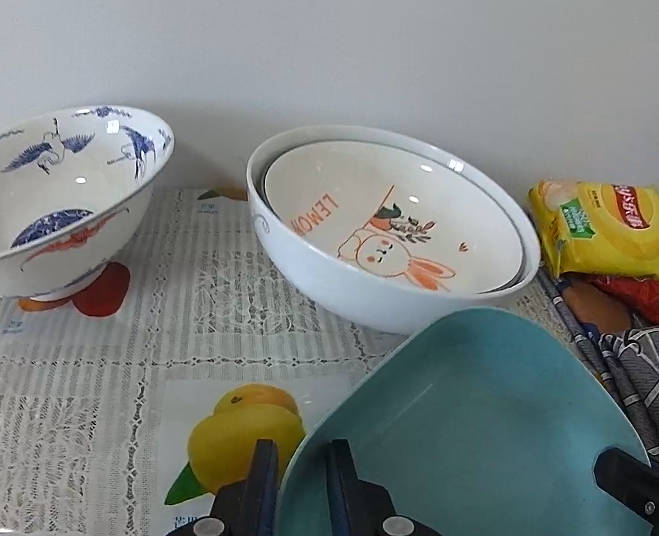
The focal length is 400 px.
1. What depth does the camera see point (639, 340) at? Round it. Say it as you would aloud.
Twenty-four centimetres
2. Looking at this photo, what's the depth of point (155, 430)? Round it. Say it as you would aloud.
Seventeen centimetres
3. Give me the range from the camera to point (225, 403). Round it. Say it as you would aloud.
Eighteen centimetres
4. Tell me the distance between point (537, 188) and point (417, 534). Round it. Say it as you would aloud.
Thirty-eight centimetres
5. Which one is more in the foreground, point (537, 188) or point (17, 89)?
Point (17, 89)
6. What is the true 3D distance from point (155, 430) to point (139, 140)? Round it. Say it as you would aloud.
Twenty centimetres
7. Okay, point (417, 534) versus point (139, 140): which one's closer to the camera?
Point (417, 534)
